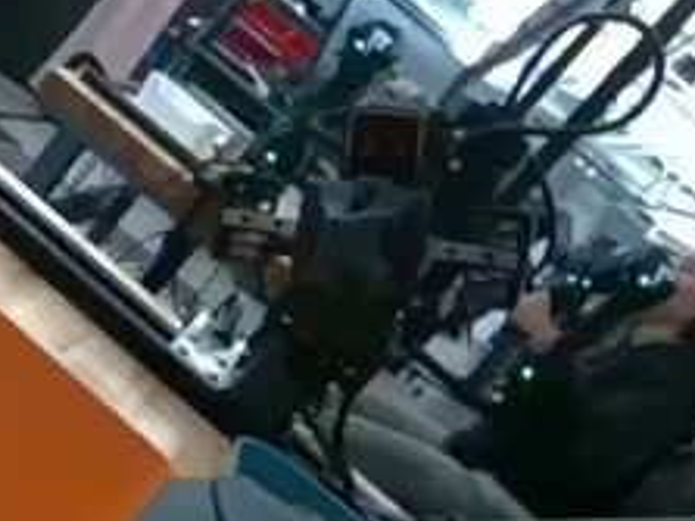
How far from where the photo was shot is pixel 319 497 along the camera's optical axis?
541 mm

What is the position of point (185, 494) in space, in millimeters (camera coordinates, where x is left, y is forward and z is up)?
(16, 97, -23)

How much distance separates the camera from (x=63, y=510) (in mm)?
407

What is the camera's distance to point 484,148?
678 mm

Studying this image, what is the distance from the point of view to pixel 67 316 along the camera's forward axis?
73.4cm

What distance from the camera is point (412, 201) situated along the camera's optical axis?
1.938ft

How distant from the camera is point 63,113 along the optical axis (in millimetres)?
1939

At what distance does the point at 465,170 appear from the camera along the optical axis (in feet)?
2.232

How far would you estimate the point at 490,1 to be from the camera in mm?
4441

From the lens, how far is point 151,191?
194.2 cm
